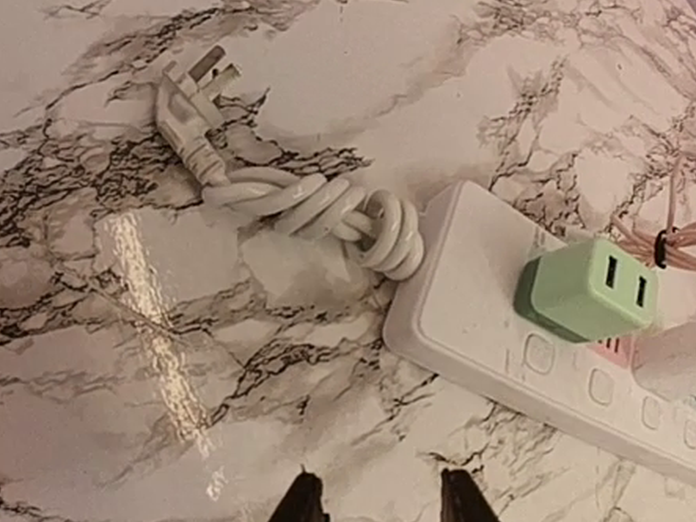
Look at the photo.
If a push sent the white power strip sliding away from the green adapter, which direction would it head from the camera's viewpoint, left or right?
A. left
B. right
A
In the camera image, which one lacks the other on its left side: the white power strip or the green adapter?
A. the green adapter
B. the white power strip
B
